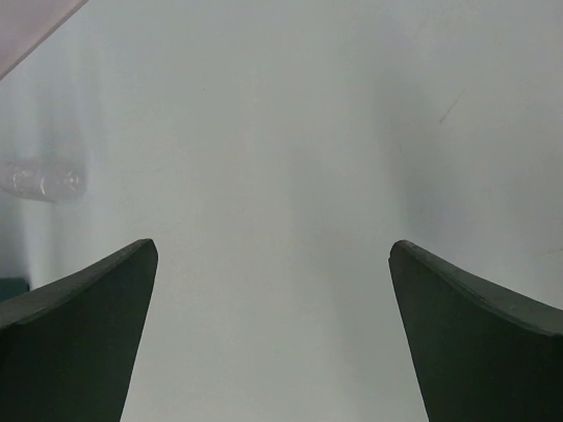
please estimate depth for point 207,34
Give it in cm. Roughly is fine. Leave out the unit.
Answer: 49
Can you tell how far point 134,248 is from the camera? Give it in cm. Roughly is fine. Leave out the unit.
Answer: 14
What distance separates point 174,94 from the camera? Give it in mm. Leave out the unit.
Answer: 512
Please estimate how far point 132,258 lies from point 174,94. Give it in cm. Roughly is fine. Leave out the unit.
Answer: 43
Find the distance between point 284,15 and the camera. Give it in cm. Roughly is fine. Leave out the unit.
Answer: 43
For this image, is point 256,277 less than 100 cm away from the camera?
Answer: yes
